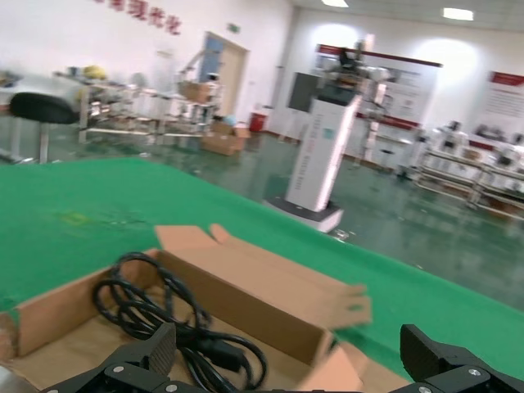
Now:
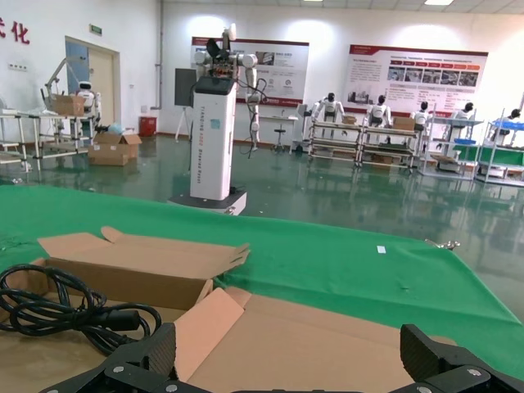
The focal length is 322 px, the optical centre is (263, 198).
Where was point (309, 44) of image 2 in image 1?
[441, 66]
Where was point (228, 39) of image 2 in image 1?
[360, 50]
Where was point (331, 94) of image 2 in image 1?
[455, 123]
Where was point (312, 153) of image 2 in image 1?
[418, 182]
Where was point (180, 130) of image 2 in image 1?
[287, 132]
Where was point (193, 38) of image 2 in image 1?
[320, 46]
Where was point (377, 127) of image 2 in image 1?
[504, 169]
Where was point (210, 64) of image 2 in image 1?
[338, 72]
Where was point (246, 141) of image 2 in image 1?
[351, 156]
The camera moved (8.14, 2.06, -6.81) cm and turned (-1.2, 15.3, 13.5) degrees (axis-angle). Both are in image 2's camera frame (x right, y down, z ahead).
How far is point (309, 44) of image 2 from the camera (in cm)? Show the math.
Same point in image 1: (441, 66)
Lens distortion: small
Corrected for the turn = (441, 66) rotated by (1.2, -15.3, -13.5) degrees = (311, 45)
Parallax in x = 311 - 309 = 2 px, too small to triangulate
Estimated depth: about 618.3 cm
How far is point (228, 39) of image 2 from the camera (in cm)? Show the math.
Same point in image 1: (360, 50)
Lens distortion: small
Corrected for the turn = (360, 50) rotated by (1.2, -15.3, -13.5) degrees = (236, 38)
Parallax in x = 236 - 228 = 8 px, too small to triangulate
Estimated depth: about 253.0 cm
